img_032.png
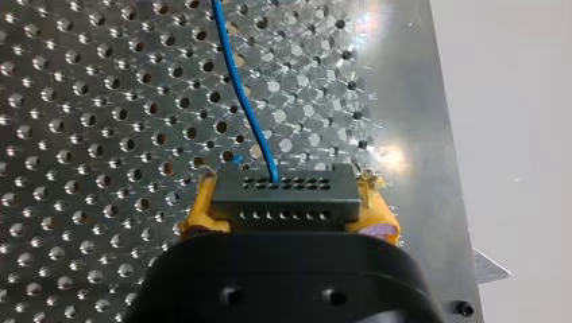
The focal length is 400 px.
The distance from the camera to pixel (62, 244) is 26.2cm.
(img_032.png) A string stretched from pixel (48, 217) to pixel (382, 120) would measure 22.6cm.
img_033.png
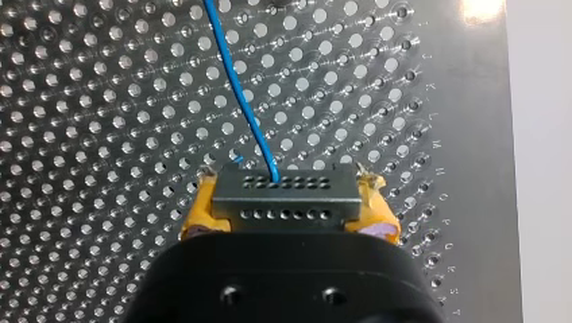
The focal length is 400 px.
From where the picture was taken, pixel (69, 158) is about 32.1cm away.
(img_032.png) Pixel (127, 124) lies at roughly 26.0cm from the camera.
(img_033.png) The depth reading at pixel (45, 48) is 29.5cm.
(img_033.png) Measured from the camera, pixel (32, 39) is 29.3cm away.
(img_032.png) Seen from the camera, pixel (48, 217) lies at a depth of 26.0cm.
